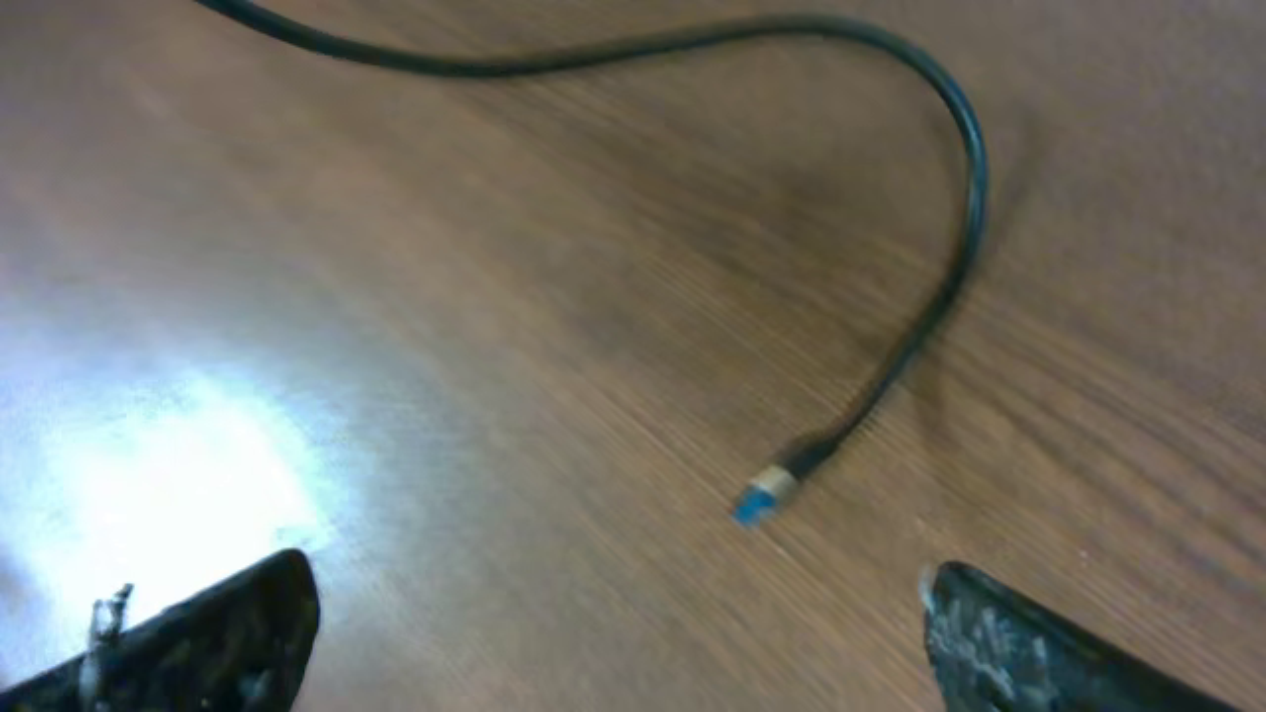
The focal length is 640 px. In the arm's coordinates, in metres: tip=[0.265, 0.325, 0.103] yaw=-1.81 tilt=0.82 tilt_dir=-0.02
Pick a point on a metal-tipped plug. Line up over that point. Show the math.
Metal-tipped plug: pixel (766, 493)
Spot straight below the gripper: (710, 596)
Error right in the picture ≈ 0.018 m
Error up in the picture ≈ 0.030 m
Picture right, in the arm's axes = (cos(yaw), sin(yaw)) = (cos(-1.81), sin(-1.81)) = (-0.237, -0.972)
Picture up, in the arm's axes = (-sin(yaw), cos(yaw)) = (0.972, -0.237)
Move = error right × picture right + error up × picture up = 0.018 × (-0.237, -0.972) + 0.030 × (0.972, -0.237) = (0.025, -0.025) m
New position = tip + move = (0.265, 0.325) + (0.025, -0.025) = (0.290, 0.300) m
Length of the move = √(0.025² + (-0.025)²) = 0.035 m
Lined up before moving (within 0.02 m)? 0.035 ≥ 0.02, so no
